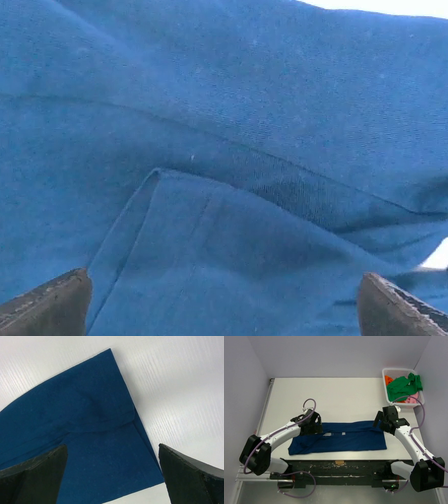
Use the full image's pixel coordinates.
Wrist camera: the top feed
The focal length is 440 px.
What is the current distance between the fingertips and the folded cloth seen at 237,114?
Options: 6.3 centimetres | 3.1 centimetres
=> 6.3 centimetres
